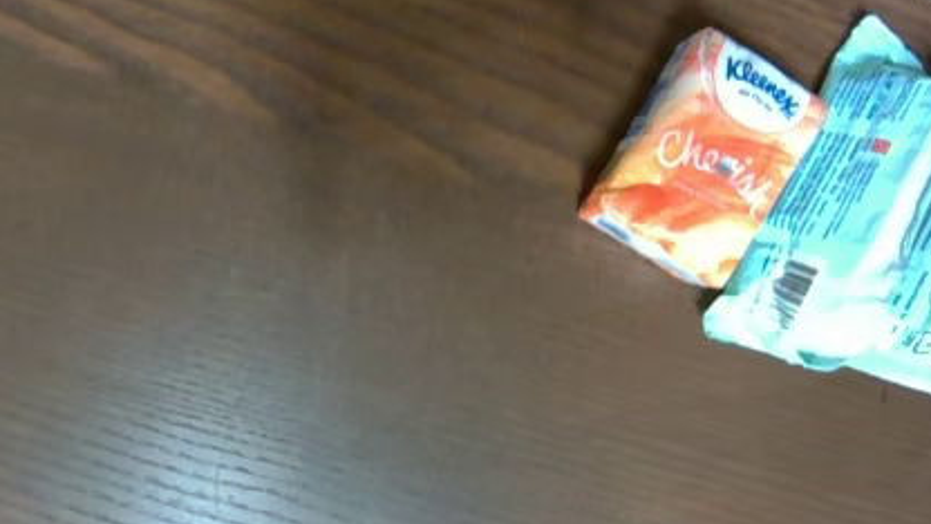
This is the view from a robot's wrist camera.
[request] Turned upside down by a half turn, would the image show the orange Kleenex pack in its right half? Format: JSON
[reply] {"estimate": "no"}
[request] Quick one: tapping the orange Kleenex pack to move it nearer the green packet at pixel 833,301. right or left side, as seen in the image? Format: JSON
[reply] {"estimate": "left"}
